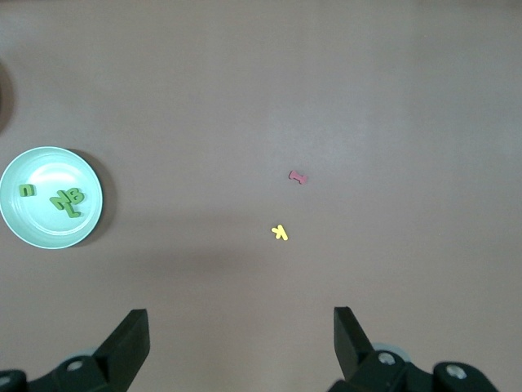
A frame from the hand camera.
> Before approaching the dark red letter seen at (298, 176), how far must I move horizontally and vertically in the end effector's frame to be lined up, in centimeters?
Move the gripper 8.2 cm to the right and 4.8 cm up.
